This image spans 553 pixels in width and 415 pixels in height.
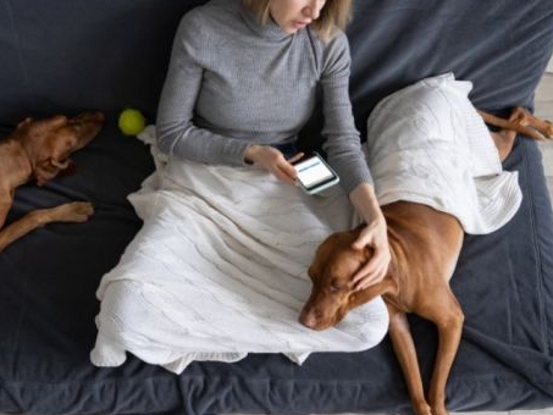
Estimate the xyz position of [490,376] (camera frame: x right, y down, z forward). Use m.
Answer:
(0.52, 0.41, 1.72)

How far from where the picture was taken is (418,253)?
1.67 metres

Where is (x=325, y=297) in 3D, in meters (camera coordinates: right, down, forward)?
(0.10, 0.19, 1.50)

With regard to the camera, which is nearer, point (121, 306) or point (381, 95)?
point (121, 306)

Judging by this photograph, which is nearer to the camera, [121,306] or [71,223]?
[121,306]

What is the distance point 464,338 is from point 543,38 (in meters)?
0.80

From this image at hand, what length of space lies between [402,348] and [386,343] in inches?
2.1

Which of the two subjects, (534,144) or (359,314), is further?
(534,144)

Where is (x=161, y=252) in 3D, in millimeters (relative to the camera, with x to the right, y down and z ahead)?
(-270, 104, 1635)

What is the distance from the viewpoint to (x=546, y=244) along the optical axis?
6.12 ft

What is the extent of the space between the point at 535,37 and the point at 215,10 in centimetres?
84

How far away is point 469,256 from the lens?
6.07 feet

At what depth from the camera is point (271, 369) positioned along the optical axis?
172 cm

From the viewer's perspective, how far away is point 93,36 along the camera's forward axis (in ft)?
5.78

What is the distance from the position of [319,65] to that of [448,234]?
527 mm

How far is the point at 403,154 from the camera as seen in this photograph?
1752 millimetres

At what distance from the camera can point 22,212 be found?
190 cm

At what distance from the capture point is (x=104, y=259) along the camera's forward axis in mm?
1828

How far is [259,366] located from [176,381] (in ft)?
0.67

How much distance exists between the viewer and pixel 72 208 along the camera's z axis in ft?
6.15

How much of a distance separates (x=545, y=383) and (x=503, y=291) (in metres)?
0.24
